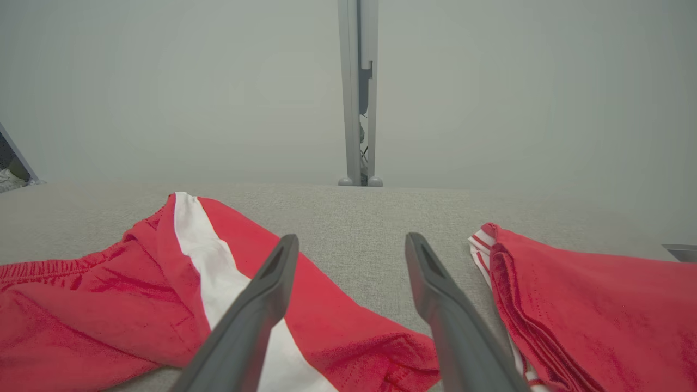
Which is farther away in this picture, the shorts at x=108, y=316 or the point at x=153, y=26? Answer: Comparing the shorts at x=108, y=316 with the point at x=153, y=26, the object at greater depth is the point at x=153, y=26.
Verify: the point at x=110, y=343 has smaller depth from the camera than the point at x=255, y=242. (yes/no) Answer: yes
Quick one: depth of the point at x=203, y=142? Answer: The camera sees the point at x=203, y=142 at a depth of 67.9 centimeters.
Is the separation between the point at x=578, y=307 and the camera under 8 centimeters? (yes/no) Answer: no
Seen from the camera, which is farther off, the point at x=112, y=130 or the point at x=353, y=69? Answer: Between the point at x=112, y=130 and the point at x=353, y=69, the one lying at greater depth is the point at x=112, y=130.
